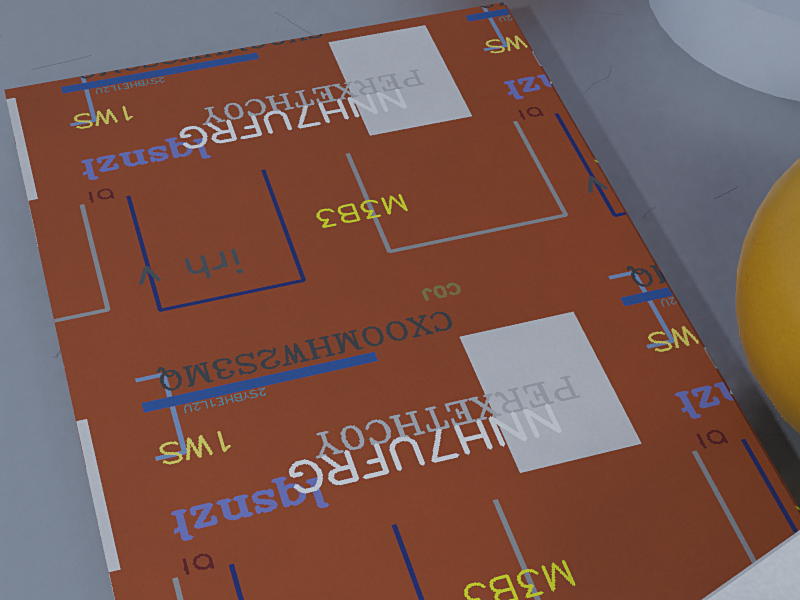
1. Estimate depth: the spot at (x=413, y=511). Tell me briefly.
Around 30.4 cm.
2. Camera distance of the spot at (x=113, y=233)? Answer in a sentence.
It's about 35.4 cm away.
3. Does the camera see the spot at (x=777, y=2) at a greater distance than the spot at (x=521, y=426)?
Yes
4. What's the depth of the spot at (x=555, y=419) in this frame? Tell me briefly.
Around 32.0 cm.
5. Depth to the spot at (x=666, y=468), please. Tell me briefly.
Around 31.2 cm.
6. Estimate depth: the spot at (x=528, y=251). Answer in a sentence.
The depth is 35.2 cm.
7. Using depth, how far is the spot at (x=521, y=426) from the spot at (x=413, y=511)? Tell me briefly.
Straight line: 3.0 cm.
